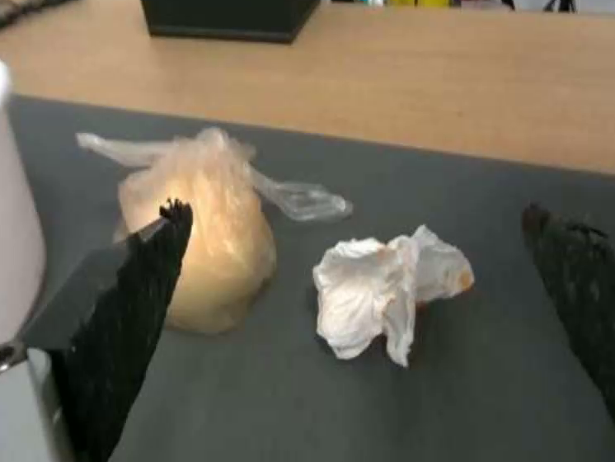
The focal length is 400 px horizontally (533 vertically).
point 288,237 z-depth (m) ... 0.261
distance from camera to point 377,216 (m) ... 0.264
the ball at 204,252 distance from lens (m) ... 0.209
